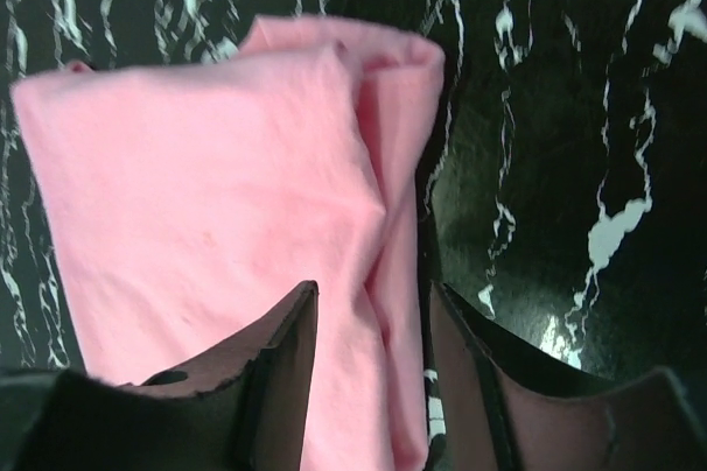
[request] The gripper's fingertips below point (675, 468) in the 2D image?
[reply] no
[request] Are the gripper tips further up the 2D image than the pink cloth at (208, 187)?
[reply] no
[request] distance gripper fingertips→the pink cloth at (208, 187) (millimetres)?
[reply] about 101 mm
